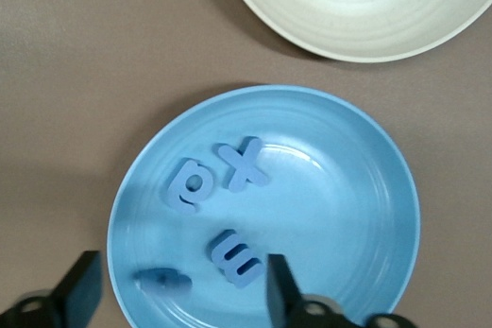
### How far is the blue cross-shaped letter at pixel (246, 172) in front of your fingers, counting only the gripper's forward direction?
7.2 cm

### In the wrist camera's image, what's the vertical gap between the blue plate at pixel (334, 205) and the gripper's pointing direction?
up: 1.0 cm

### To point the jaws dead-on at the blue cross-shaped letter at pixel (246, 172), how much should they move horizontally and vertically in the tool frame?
right: 3.6 cm, up: 3.5 cm

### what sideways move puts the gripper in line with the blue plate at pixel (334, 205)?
right: 9.7 cm

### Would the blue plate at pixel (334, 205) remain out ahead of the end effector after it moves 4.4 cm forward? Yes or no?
yes

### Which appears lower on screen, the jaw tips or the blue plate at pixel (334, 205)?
the jaw tips

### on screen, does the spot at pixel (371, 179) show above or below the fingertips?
above

